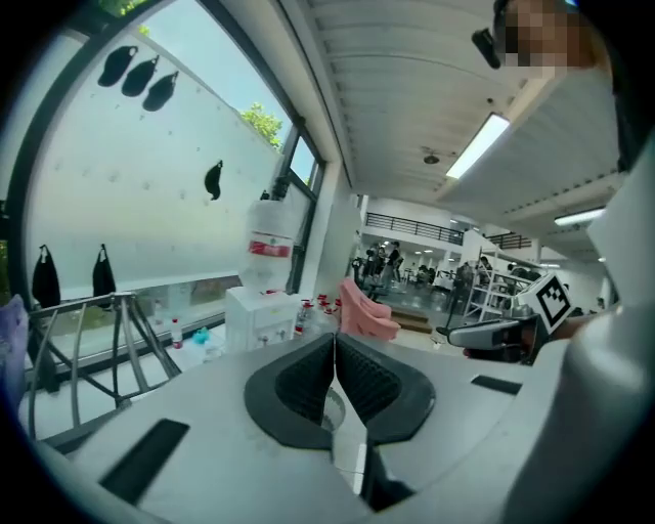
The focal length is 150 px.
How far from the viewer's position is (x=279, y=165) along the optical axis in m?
1.392

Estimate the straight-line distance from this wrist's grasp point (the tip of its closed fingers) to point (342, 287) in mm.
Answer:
1339

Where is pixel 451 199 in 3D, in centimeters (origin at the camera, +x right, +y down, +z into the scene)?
(269.8, -139.7, 283.6)

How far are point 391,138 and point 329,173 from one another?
3.569 feet

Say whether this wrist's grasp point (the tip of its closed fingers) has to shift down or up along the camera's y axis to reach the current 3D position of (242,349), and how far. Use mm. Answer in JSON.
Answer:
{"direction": "down", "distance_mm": 368}

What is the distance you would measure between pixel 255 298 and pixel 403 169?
10.178 feet

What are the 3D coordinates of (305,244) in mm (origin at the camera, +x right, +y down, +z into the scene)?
(-401, -256, 2317)

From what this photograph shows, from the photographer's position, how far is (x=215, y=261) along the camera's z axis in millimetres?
989

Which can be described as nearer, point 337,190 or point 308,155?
point 308,155

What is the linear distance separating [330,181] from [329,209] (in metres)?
0.473

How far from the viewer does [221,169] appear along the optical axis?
841mm

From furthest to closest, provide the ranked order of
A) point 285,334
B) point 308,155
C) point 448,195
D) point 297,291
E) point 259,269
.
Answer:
point 448,195 > point 297,291 > point 308,155 > point 285,334 > point 259,269

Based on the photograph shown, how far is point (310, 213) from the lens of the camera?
2273 millimetres

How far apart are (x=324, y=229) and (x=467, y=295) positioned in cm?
359.8

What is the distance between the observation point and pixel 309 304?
167.3cm

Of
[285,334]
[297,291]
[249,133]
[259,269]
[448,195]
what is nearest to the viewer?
[259,269]

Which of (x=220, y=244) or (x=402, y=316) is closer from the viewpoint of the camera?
(x=220, y=244)

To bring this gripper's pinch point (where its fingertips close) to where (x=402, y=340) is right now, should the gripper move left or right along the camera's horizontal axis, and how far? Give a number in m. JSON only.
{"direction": "right", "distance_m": 1.100}

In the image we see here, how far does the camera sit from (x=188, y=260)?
2.568 ft

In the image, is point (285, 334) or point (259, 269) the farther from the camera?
point (285, 334)

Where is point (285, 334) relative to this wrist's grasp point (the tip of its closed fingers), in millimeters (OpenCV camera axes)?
(-265, 349, 672)

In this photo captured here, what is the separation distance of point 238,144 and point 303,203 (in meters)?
1.192

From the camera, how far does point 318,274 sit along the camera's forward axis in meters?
2.305

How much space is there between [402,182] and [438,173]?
82.6 centimetres

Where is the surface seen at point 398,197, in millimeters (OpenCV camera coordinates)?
(1495, -1437, 3172)

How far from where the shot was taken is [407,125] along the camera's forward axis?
1468 mm

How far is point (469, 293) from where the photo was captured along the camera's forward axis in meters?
2.908
